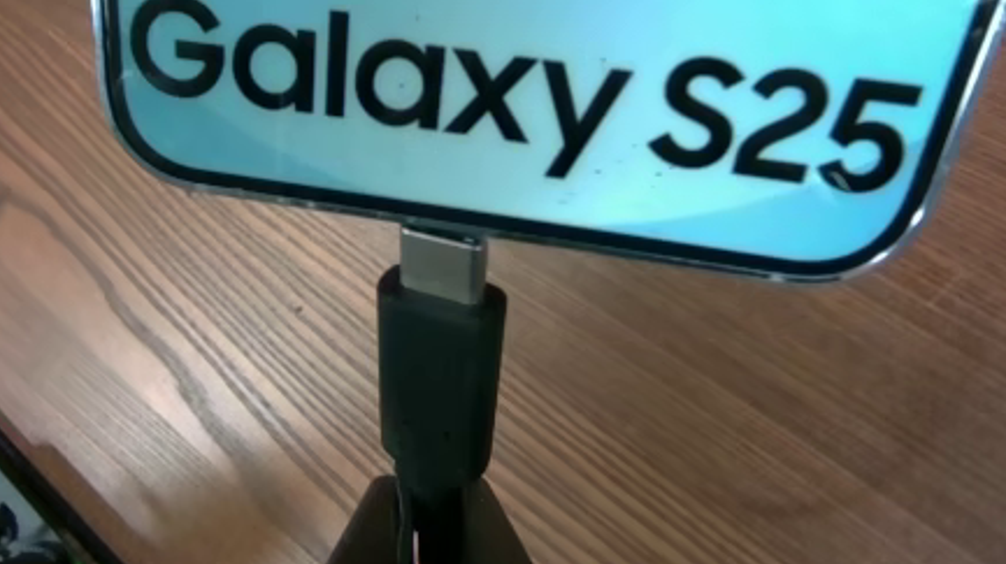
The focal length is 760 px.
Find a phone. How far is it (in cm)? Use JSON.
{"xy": [607, 35], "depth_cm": 6.0}
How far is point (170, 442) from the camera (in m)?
0.43
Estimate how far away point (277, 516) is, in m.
0.40
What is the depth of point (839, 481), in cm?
30.6
